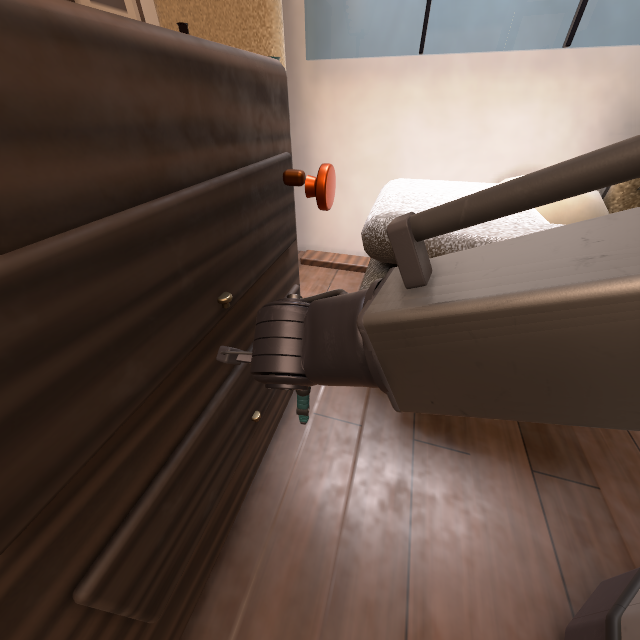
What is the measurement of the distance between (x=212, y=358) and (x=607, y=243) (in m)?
0.414

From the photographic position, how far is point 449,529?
584mm

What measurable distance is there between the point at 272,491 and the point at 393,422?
1.190 ft

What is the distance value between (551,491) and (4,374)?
0.940 meters

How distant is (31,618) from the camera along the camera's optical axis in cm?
22.6

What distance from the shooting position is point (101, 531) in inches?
10.86

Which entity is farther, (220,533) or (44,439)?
(220,533)

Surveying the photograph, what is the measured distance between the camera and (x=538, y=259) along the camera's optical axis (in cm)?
12.8

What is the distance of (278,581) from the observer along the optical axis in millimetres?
522

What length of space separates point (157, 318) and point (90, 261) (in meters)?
0.082

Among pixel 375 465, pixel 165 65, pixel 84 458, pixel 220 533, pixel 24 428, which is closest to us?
pixel 24 428

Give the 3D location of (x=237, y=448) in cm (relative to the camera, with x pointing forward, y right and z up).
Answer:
(50.2, -15.0, -23.4)

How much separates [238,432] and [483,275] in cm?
47.9

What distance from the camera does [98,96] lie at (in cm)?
20.7

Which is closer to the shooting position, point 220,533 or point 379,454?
point 220,533

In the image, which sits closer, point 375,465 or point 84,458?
point 84,458

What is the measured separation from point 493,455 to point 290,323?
2.460 ft

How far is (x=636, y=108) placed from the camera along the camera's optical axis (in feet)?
3.165

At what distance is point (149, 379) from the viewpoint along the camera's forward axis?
27.9 centimetres

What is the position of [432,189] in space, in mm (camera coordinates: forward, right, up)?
(918, 374, 434)

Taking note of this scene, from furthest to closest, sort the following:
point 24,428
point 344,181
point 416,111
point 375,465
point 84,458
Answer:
point 344,181 → point 416,111 → point 375,465 → point 84,458 → point 24,428

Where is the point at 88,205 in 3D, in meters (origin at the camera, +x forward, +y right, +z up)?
(0.214, -0.179, 0.089)

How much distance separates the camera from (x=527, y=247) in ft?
0.467
